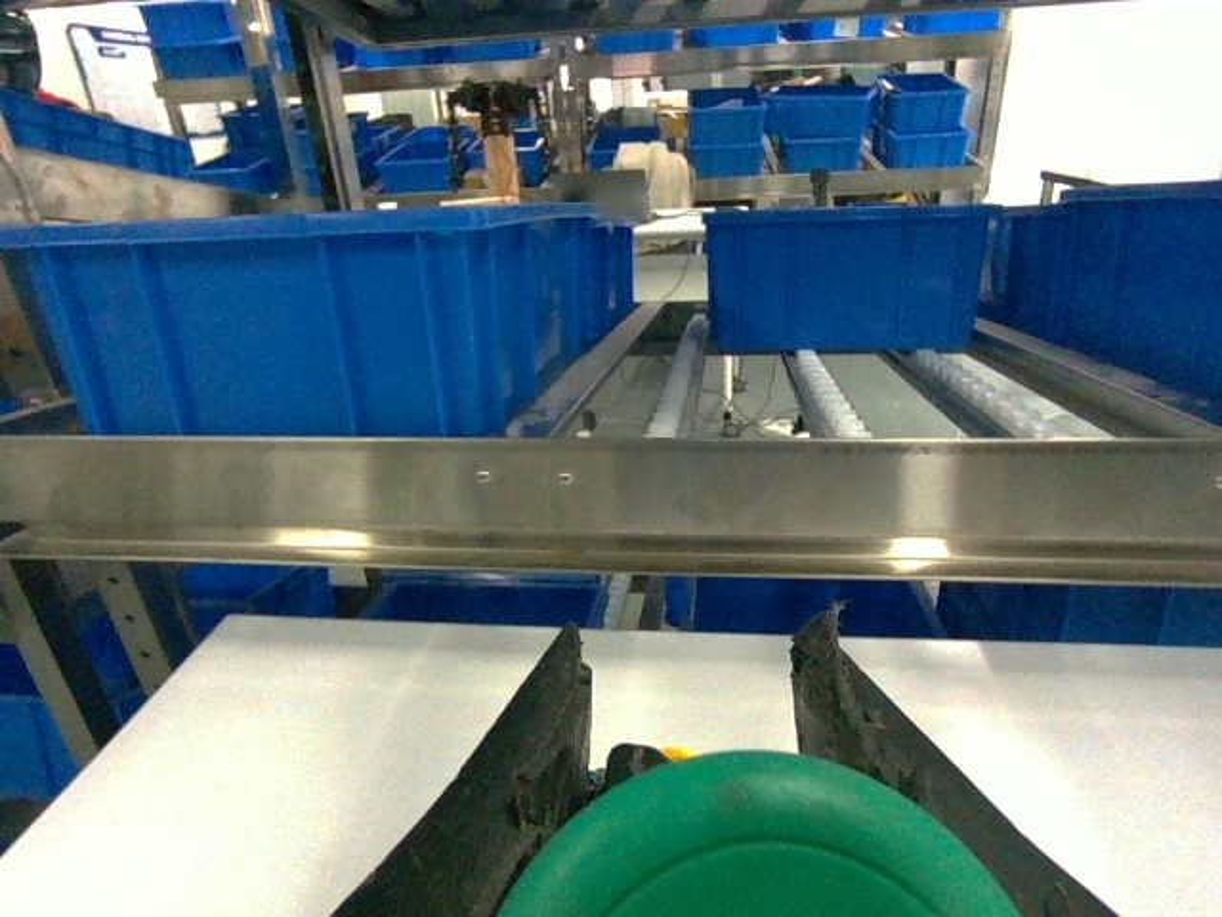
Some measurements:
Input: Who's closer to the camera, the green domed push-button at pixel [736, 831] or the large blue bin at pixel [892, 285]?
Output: the green domed push-button
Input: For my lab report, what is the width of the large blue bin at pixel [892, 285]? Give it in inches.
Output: 6.6 inches
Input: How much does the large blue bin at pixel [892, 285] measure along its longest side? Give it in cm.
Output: 31.2 centimetres
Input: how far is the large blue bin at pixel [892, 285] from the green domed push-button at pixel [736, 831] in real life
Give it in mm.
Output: 930 millimetres
